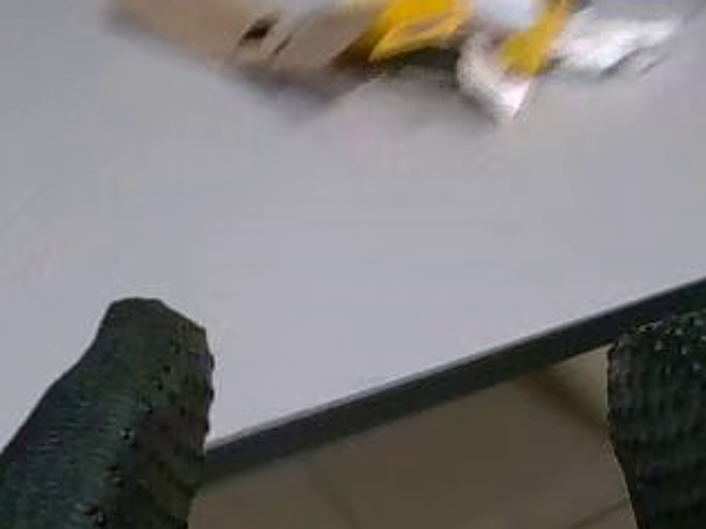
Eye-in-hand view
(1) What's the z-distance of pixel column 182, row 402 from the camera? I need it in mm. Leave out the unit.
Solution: 91
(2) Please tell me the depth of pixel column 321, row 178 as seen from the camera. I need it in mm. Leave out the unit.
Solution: 349
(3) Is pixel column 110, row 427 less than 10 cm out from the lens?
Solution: yes
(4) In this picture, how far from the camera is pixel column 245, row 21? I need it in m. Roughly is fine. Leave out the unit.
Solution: 0.45
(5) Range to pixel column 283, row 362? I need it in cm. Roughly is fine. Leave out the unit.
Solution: 26
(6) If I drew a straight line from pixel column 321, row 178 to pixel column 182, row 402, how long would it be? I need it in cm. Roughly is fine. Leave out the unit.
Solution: 26
